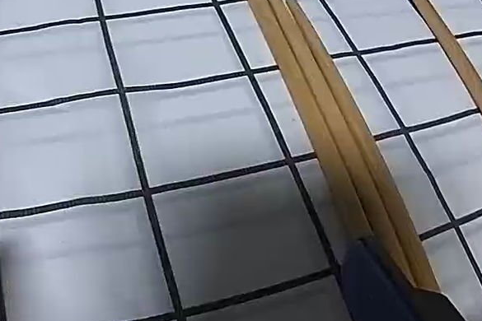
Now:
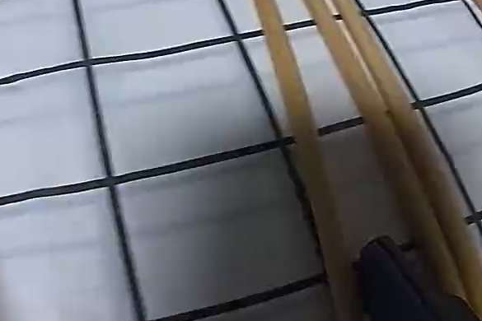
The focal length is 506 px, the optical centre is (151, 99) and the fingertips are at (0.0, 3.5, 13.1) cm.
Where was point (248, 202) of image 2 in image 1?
[263, 210]
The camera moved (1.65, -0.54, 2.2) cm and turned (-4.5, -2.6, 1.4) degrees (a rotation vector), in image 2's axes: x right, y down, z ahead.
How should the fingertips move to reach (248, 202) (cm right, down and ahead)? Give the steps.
Same point in image 1: (263, 210)
Lens distortion: small
Corrected for the turn = (263, 210) rotated by (4.5, 2.6, -1.4) degrees = (288, 167)
Parallax in x = 288 - 248 = 40 px
Pixels from centre = 288 - 151 = 137 px
Depth = (focal length * move right - pixels from centre * move ahead) / parallax = (506 * 1.65 - 137 * 2.2) / 40 = (834.9 - 301.4) / 40 = 533.5 / 40 = 13.3 cm
Right of the camera = (x - centre x) * depth / focal length = (248 - 151) * 13.3 / 506 = 2.5 cm
Down from the camera = (y - centre y) * depth / focal length = (202 - 99) * 13.3 / 506 = 2.7 cm
From the fingertips = (right, down, depth) - fingertips = (2.5, 2.7, 13.3) - (0.0, 3.5, 13.1) = (2.5, -0.8, 0.2) cm
Would the fingertips close on that exact spot? maybe
